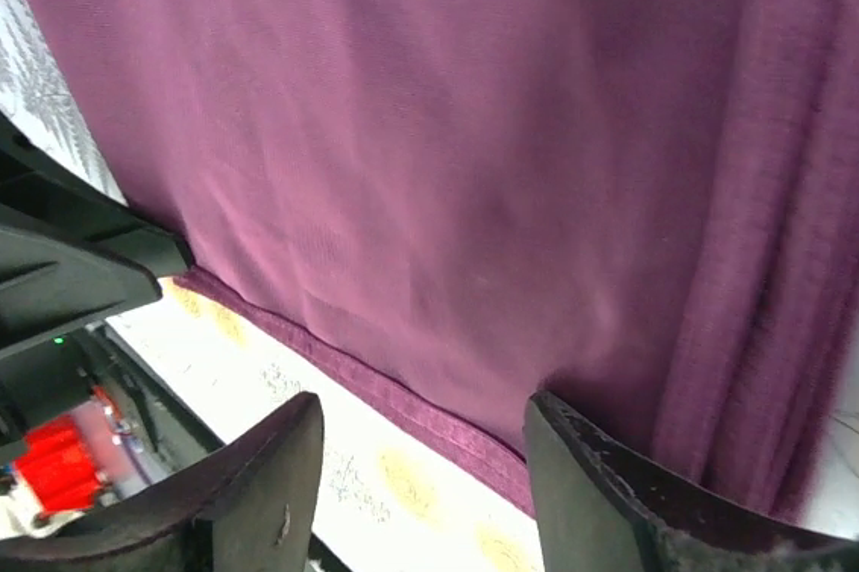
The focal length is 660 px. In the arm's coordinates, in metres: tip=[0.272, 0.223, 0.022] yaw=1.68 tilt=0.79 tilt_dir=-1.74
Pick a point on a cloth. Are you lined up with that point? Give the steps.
Cloth: at (513, 166)
Spot straight below the gripper: (478, 361)
Error right in the picture ≈ 0.007 m
Error up in the picture ≈ 0.054 m
Picture right, in the arm's axes = (cos(yaw), sin(yaw)) = (cos(1.68), sin(1.68)) = (-0.109, 0.994)
Picture up, in the arm's axes = (-sin(yaw), cos(yaw)) = (-0.994, -0.109)
Move = error right × picture right + error up × picture up = 0.007 × (-0.109, 0.994) + 0.054 × (-0.994, -0.109) = (-0.054, 0.001) m
Target = tip + move = (0.272, 0.223) + (-0.054, 0.001) = (0.218, 0.224) m
Length of the move = √((-0.054)² + 0.001²) = 0.054 m
Lined up (within 0.02 m)? 0.054 ≥ 0.02, so no
